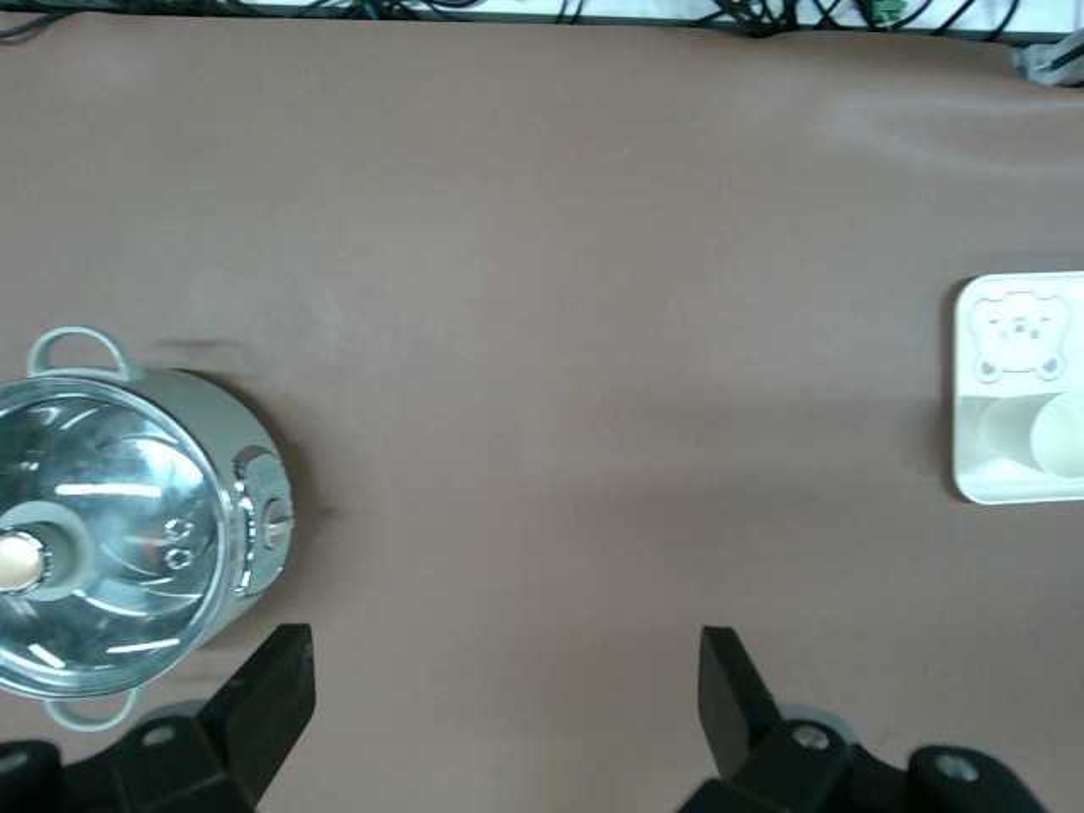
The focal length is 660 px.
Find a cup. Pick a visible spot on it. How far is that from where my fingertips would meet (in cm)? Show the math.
Where the fingertips would meet: at (506, 662), depth ≈ 16.4 cm
Cup: at (1034, 431), depth ≈ 54.7 cm
Ahead = object depth − fingertip depth = 54.7 − 16.4 = 38.3 cm
Right of the fingertips ≈ 41.9 cm
Down from the fingertips ≈ -4.8 cm
Distance = √(ahead² + right² + down²) = √(38.3² + 41.9² + (-4.8)²) = 57.0 cm
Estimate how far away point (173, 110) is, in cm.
58.6
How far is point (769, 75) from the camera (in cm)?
60.5
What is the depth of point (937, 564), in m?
0.646
